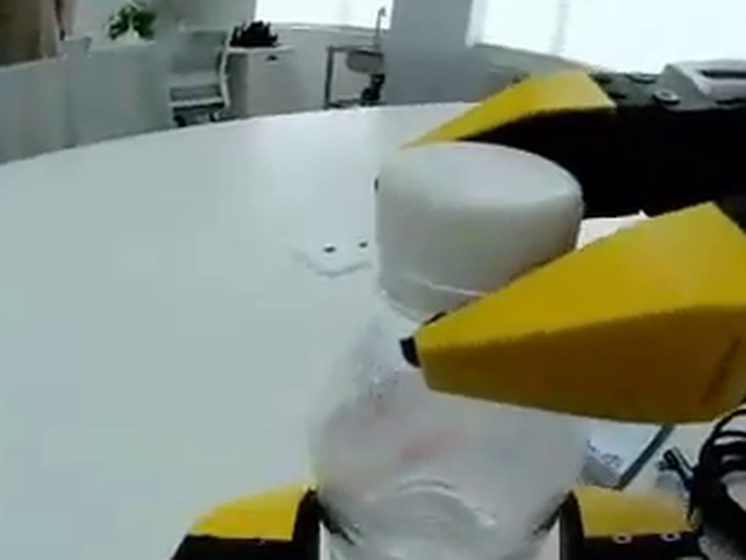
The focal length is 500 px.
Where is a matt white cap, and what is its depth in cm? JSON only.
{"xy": [469, 214], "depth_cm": 6.8}
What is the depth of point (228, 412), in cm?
25.7
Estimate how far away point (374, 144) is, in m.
0.842
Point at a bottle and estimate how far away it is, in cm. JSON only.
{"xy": [443, 489], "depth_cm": 8.3}
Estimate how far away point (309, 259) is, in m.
0.435
